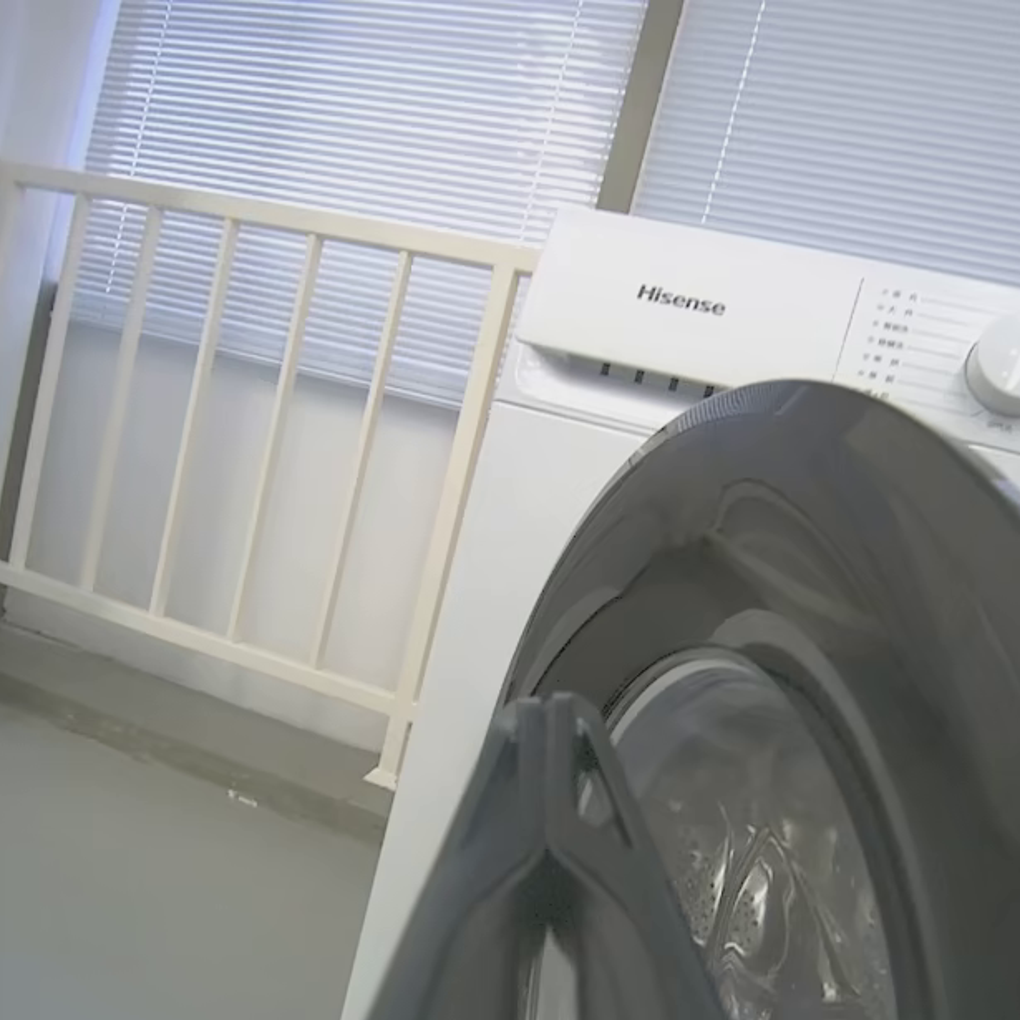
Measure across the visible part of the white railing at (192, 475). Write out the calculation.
Real span ≈ 81.5 cm
Endpoints: (149, 637), (266, 201)
Span in pixels = √((266 − 149)² + (637 − 201)²) = 451 px
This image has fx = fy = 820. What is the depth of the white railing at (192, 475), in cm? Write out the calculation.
Distance from the camera = focal length × real span ÷ span in pixels = 820 × 81.5 ÷ 451 = 148.2 cm
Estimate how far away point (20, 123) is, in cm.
145.7
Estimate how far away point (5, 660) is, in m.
1.528
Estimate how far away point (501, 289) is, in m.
1.319
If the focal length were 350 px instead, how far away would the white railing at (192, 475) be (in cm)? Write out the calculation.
Distance from the camera = focal length × real span ÷ span in pixels = 350 × 81.5 ÷ 451 = 63.2 cm
